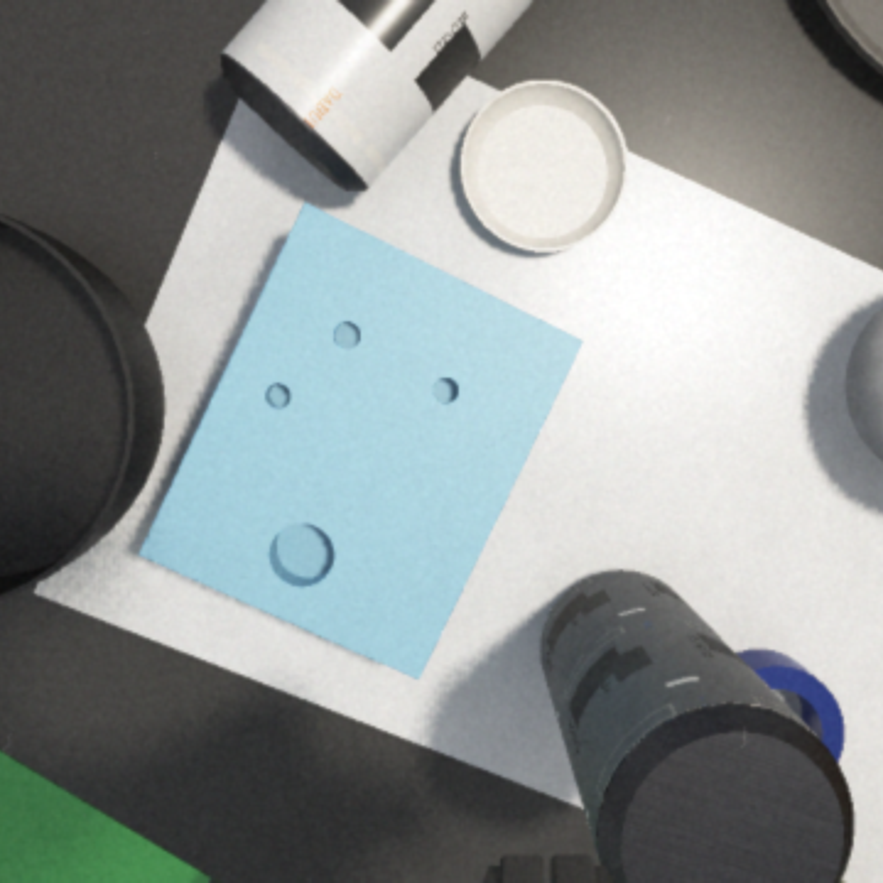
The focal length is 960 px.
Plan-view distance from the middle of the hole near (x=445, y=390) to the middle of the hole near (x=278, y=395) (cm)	5
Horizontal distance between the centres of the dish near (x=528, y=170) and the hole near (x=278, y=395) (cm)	10
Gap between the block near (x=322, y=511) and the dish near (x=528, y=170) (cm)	2
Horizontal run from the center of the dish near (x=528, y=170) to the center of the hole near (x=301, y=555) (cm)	13
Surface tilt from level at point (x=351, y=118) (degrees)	36
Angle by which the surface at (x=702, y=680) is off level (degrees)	90
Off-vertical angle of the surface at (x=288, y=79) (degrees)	86
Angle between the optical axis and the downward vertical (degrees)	5
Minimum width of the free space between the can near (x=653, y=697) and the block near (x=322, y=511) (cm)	3
